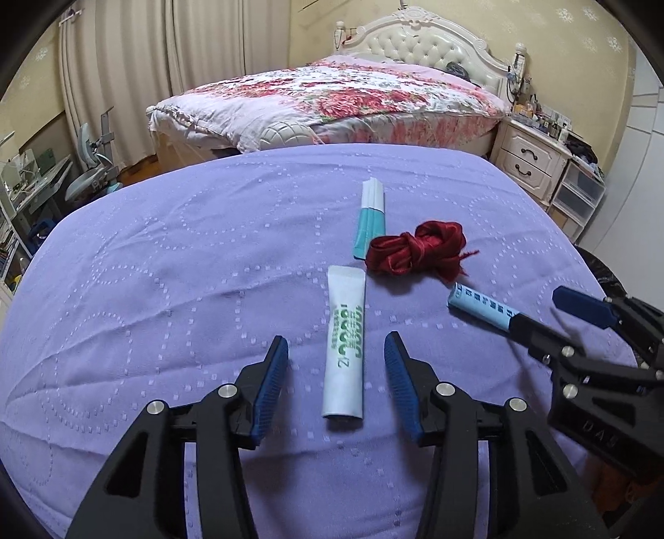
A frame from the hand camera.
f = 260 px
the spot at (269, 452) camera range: 9.3 cm
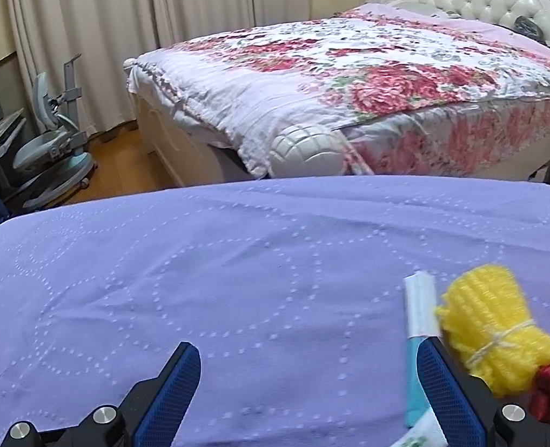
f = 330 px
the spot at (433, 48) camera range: 89.7 cm
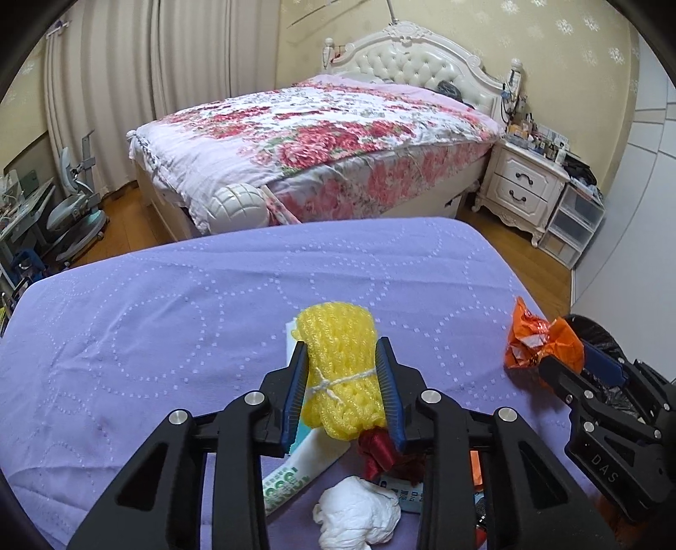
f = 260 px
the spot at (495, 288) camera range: 22.6 cm
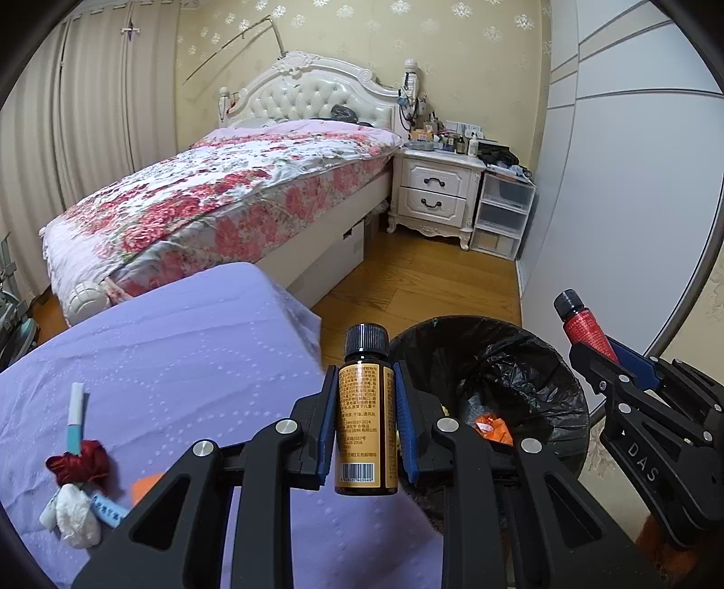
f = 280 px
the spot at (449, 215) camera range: 154.3 cm
